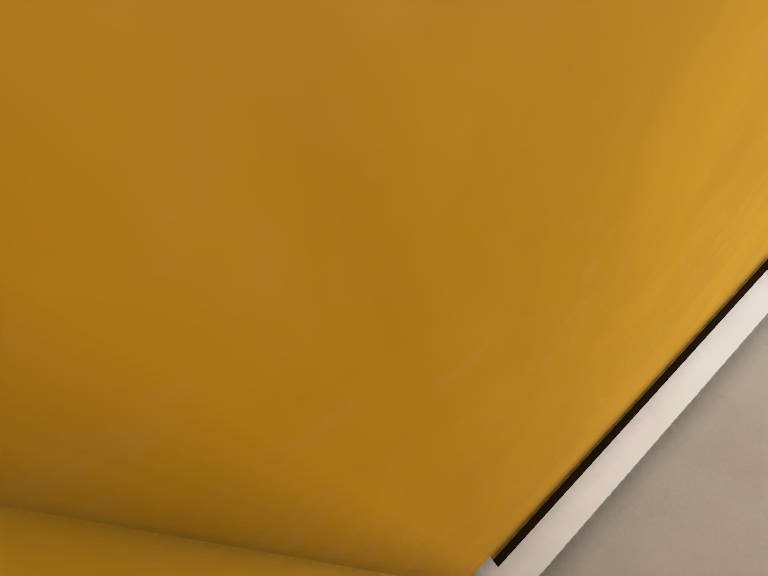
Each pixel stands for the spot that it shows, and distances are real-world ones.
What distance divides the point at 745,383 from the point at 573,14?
3.392ft

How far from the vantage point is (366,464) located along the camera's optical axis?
0.638 ft

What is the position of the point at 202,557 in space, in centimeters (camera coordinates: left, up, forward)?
(6.5, -9.6, 13.8)

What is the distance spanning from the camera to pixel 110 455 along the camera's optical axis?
0.329 feet

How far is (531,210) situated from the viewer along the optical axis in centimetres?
16.3

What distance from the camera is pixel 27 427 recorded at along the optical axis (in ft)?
0.275

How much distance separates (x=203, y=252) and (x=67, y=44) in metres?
0.041

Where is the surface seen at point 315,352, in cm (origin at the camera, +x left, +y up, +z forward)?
(2.3, -2.1, 12.8)

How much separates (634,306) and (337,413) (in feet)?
1.098

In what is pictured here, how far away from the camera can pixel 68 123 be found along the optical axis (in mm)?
63

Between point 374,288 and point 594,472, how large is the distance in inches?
31.63

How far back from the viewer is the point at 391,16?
8.5 cm

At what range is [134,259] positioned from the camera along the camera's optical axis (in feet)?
0.260

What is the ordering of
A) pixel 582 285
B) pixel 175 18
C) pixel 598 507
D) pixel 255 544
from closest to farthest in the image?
1. pixel 175 18
2. pixel 255 544
3. pixel 582 285
4. pixel 598 507

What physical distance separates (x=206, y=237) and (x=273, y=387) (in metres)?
0.058

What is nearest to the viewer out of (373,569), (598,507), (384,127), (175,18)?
(175,18)

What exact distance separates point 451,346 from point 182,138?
0.467 ft

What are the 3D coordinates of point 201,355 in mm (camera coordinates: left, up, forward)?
(48, -18, 101)

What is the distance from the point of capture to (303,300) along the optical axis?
0.113 metres

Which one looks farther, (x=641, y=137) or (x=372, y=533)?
(x=372, y=533)

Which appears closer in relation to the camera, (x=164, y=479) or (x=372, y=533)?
(x=164, y=479)

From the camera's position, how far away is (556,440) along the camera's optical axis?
19.31 inches

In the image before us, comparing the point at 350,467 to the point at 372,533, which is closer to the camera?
the point at 350,467
